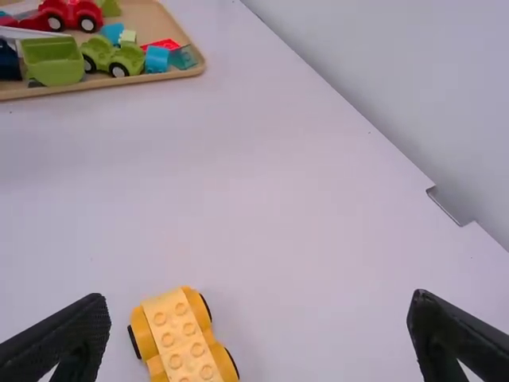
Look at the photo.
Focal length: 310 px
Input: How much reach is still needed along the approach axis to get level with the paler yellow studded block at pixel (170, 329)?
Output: Approximately 0.088 m.
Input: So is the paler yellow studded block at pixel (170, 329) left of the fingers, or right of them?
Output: Left.
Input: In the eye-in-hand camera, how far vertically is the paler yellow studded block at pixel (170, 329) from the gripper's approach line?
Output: Down 0.112 m.
